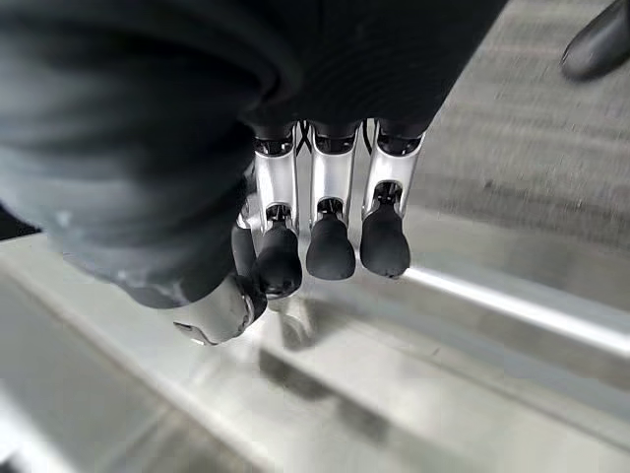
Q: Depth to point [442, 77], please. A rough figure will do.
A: 6 centimetres
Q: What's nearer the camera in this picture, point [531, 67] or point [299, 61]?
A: point [299, 61]
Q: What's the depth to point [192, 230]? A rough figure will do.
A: 7 centimetres
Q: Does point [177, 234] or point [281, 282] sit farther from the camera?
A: point [281, 282]
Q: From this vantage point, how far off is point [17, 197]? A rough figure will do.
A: 6 centimetres
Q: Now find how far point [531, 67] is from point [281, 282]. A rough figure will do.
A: 59 centimetres
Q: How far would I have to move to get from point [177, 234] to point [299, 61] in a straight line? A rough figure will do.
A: 4 centimetres
